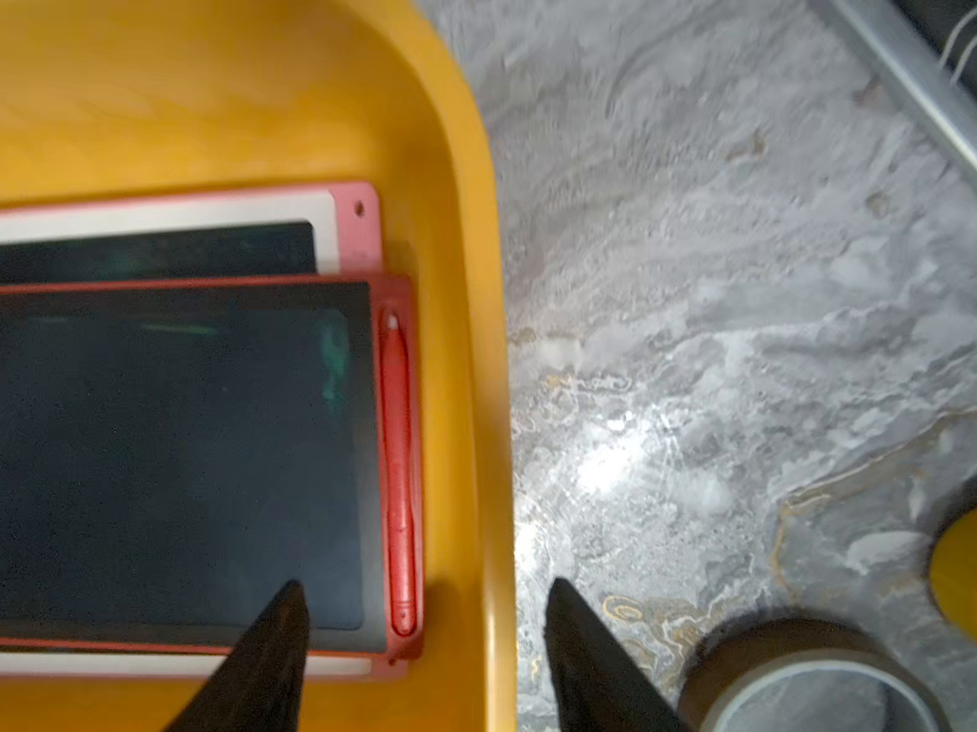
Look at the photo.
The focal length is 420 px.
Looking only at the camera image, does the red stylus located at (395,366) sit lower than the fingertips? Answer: No
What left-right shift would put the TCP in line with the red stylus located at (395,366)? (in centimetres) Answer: 1.5 cm to the left
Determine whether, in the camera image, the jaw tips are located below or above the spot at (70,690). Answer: Above
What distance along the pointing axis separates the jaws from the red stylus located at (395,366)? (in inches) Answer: About 3.1 in
